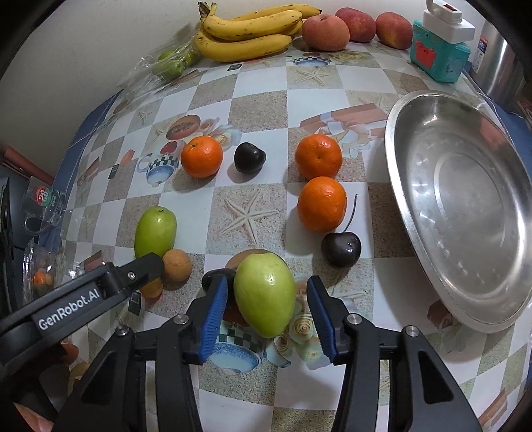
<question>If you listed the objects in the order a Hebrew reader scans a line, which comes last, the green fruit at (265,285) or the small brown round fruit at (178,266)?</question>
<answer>the small brown round fruit</answer>
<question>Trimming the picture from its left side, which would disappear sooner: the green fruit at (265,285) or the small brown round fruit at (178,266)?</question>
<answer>the small brown round fruit</answer>
